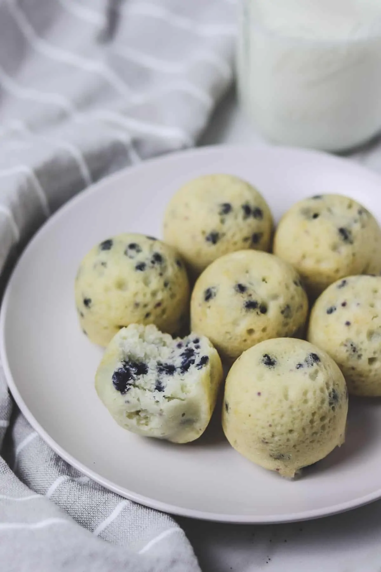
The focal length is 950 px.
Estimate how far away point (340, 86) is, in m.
0.455
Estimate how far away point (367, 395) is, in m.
0.368
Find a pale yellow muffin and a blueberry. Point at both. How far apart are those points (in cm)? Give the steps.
Pale yellow muffin: pixel (285, 405), depth ~ 33.4 cm
Blueberry: pixel (128, 375), depth ~ 35.3 cm
Offset across the image ~ 5.7 cm
Depth offset = 35.3 - 33.4 = 1.9 cm
Total distance = sqrt(offset across the image**2 + depth offset**2) = sqrt(5.7**2 + 1.9**2) = 6.0 cm
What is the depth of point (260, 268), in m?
0.375
